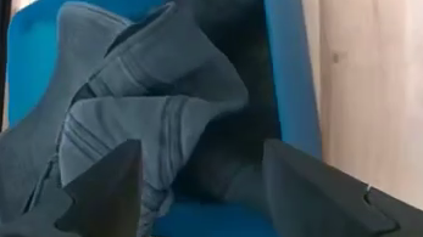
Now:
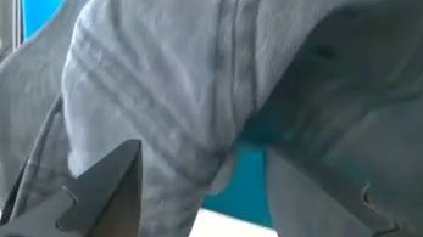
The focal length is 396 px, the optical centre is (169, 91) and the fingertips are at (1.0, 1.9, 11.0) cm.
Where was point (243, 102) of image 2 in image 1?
[175, 164]
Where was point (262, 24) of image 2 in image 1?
[184, 122]
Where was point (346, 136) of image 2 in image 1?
[233, 181]
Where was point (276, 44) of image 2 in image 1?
[192, 132]
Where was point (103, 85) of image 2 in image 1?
[89, 157]
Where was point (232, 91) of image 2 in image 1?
[169, 158]
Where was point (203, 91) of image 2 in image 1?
[154, 157]
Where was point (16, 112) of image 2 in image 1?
[8, 181]
